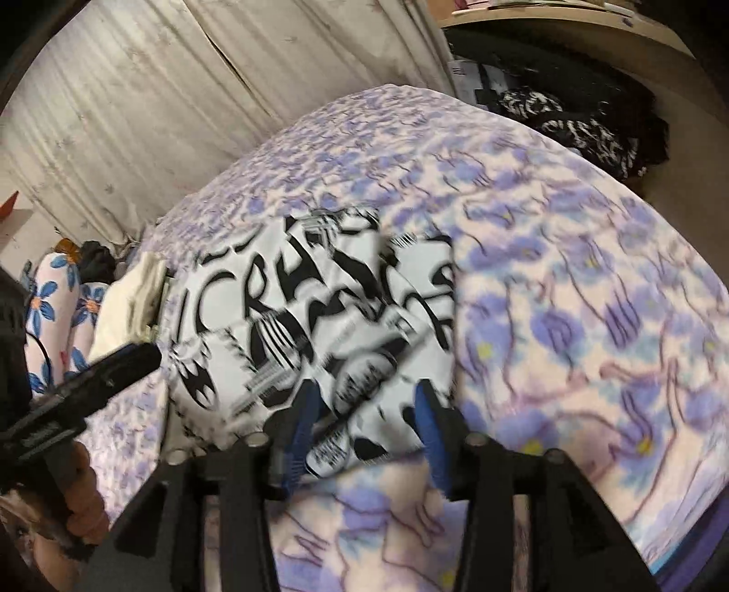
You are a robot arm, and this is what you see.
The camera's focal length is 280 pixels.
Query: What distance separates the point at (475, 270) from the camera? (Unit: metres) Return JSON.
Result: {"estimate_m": 0.246}
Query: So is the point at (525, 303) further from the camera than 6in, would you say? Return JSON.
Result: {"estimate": true}
